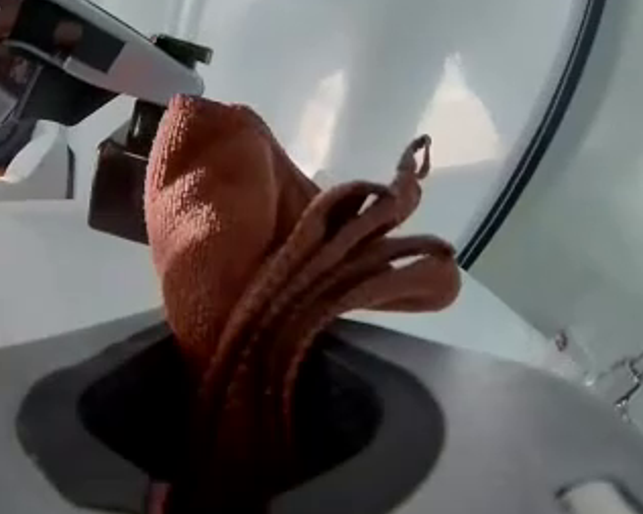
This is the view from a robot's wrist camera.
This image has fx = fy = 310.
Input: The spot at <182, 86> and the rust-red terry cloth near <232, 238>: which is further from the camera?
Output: the spot at <182, 86>
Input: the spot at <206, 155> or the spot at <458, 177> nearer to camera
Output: The spot at <206, 155> is in front.
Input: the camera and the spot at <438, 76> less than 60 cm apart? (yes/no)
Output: yes
